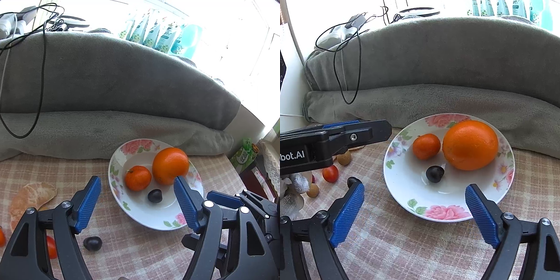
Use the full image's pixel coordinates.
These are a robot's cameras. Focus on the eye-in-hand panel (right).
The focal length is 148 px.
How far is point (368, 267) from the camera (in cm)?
12.9
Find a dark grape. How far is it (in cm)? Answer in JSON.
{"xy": [434, 174], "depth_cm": 18.8}
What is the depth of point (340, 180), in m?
0.234
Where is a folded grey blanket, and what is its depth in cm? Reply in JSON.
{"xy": [461, 73], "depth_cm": 21.7}
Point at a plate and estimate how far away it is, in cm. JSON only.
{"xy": [438, 213], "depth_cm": 14.4}
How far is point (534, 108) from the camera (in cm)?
16.8
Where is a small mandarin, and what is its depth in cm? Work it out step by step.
Position in the image: (426, 146)
Edges: (422, 135), (429, 158)
Size in the image = sqrt((429 - 422)**2 + (158 - 135)**2) = 24 px
Actual size ~ 3.4 cm
Depth = focal length * actual size / size in the image = 148 * 3.4 / 24 = 21.0 cm
